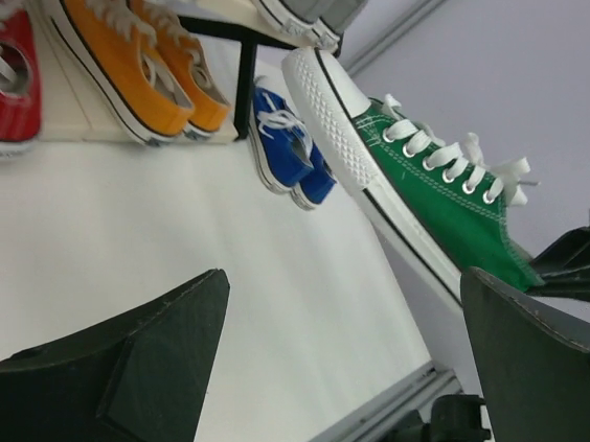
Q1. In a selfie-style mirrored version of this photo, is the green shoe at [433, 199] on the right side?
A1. no

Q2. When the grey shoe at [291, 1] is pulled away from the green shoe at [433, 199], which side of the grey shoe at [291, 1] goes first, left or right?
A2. left

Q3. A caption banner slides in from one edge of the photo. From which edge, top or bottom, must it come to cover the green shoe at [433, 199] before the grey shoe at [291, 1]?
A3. bottom

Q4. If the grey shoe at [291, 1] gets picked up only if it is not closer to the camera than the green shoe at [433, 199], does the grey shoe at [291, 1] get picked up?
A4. yes

